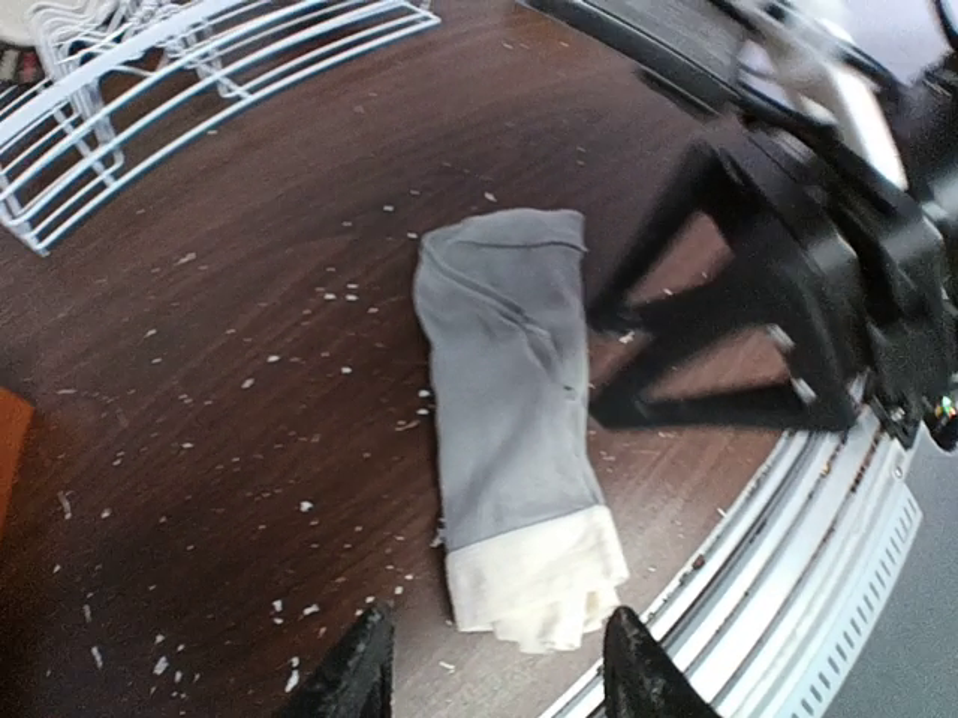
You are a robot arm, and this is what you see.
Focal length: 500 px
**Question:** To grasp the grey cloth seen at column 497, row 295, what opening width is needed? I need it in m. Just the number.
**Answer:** 0.083

